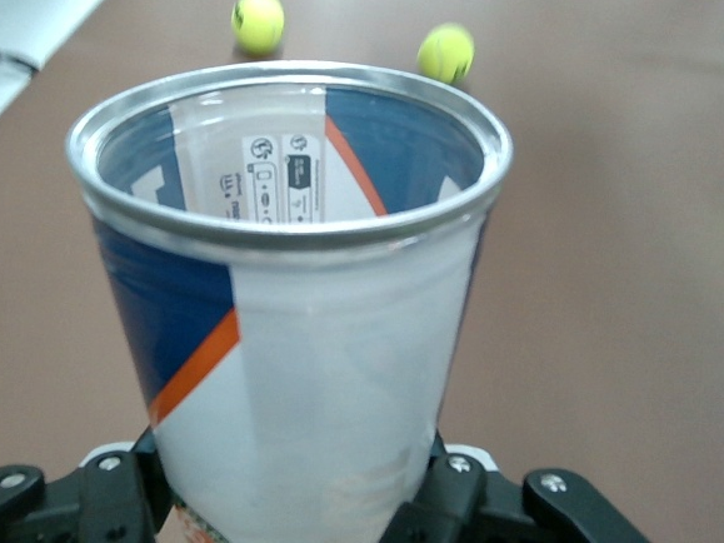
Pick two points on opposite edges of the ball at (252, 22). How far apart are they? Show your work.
Actual size ≈ 6.4 cm
Edge pixels: (231, 22), (283, 22)
Size in the image = 283 − 231 = 52 px
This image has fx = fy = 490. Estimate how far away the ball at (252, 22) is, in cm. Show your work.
Distance = focal length × actual size ÷ size in the image = 490 × 6.4 ÷ 52 = 60.3 cm
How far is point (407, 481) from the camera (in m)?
0.110
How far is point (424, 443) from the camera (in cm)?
11.0
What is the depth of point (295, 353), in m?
0.080
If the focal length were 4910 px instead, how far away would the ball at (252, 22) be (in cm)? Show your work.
Distance = focal length × actual size ÷ size in the image = 4910 × 6.4 ÷ 52 = 604.3 cm
